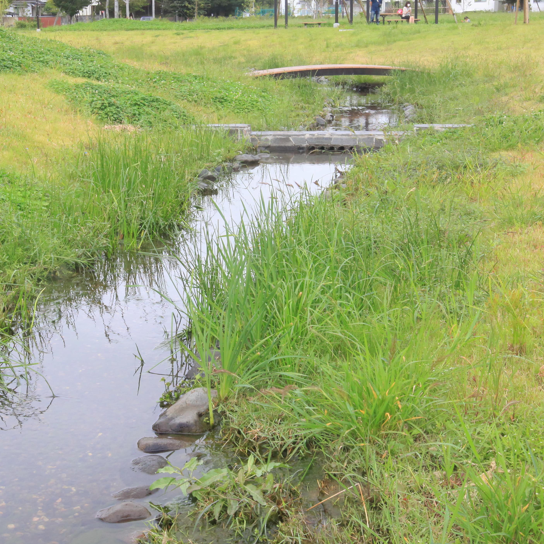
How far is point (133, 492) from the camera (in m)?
3.441
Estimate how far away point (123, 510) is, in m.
3.254
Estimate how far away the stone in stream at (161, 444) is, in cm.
382.8
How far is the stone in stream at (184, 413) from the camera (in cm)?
397.9
